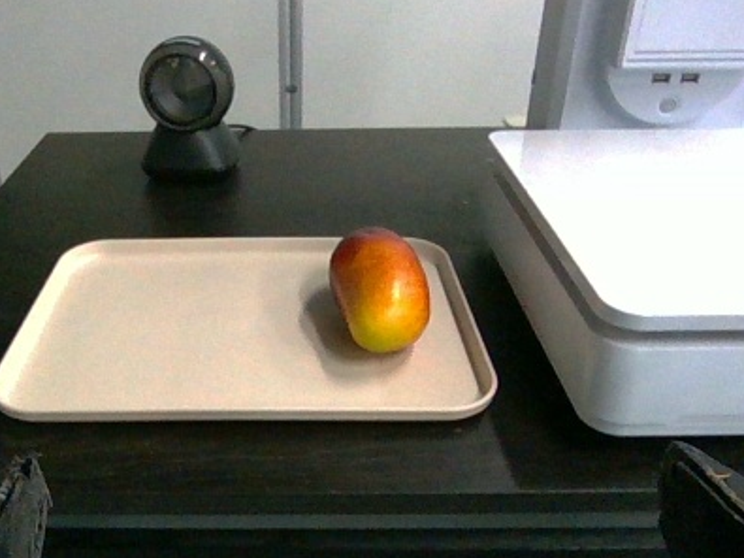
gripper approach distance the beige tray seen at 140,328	0.37 m.
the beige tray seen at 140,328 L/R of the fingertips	Left.
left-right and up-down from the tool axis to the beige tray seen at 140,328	0.10 m to the left, 0.21 m down.
